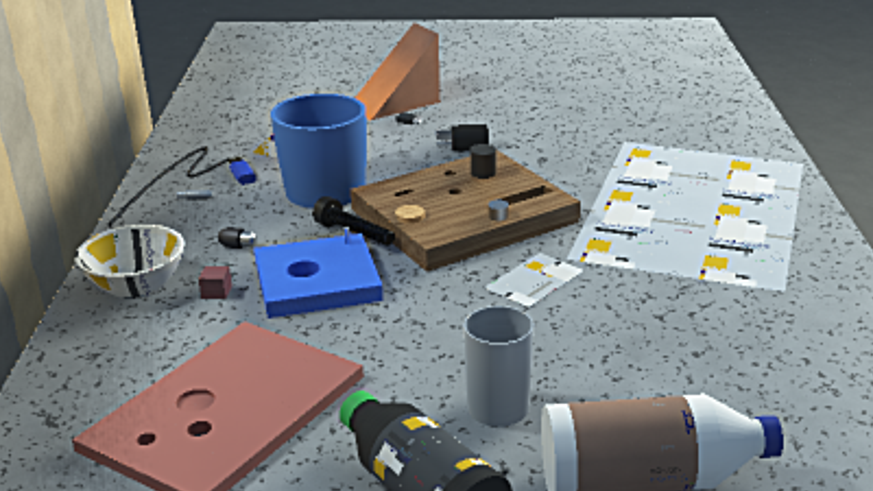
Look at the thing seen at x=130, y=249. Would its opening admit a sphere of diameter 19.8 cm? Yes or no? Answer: No
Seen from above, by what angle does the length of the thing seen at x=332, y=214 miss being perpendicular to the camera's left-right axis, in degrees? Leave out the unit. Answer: 46
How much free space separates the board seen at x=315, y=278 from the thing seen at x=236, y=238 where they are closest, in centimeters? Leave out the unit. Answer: 2.3
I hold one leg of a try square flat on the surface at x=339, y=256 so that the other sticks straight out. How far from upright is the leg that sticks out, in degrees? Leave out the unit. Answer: 0
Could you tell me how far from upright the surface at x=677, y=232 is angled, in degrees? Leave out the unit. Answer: 90
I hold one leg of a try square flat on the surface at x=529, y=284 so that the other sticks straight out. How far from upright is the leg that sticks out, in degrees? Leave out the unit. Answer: 0
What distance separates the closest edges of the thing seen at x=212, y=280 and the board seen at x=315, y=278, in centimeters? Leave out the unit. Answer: 2.6
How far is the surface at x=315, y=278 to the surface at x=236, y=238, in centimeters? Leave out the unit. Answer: 11.9
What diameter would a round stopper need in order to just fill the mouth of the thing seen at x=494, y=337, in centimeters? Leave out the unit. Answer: 5.0
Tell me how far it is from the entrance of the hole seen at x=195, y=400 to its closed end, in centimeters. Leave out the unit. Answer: 0.4
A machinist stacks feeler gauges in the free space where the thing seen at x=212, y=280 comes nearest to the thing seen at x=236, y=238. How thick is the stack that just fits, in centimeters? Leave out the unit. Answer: 6.5
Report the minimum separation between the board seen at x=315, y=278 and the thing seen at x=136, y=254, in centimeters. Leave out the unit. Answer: 6.6
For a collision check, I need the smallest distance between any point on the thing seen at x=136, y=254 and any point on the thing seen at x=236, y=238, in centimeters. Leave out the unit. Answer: 5.0
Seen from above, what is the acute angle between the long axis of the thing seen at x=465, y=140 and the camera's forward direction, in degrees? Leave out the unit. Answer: 88
